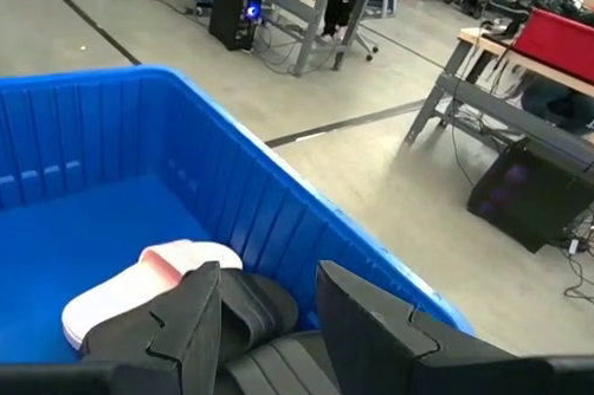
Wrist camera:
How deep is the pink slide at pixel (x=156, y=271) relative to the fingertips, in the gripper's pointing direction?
about 29.9 cm
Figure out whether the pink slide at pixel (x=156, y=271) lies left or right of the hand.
left
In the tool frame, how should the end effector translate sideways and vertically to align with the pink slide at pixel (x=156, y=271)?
left by 10.8 cm; down by 16.7 cm
